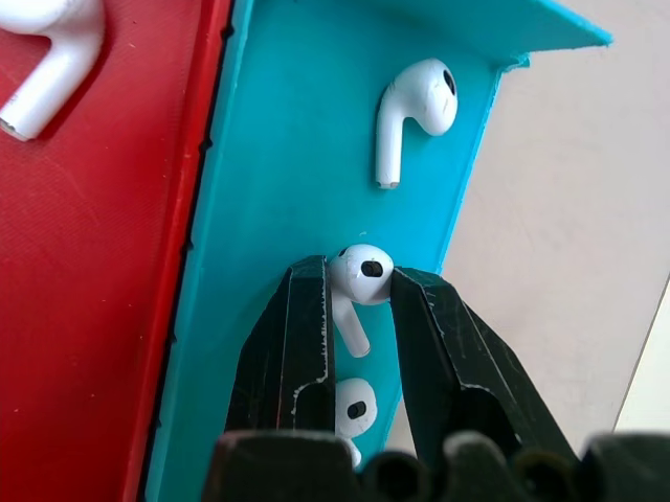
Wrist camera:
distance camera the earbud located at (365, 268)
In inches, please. 3.7 in
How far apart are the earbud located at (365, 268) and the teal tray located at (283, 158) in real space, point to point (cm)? 3.1 cm
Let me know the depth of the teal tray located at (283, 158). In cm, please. 9.4 cm
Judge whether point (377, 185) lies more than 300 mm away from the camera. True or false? false
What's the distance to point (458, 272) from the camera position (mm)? 143 mm
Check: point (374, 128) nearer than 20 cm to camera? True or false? true
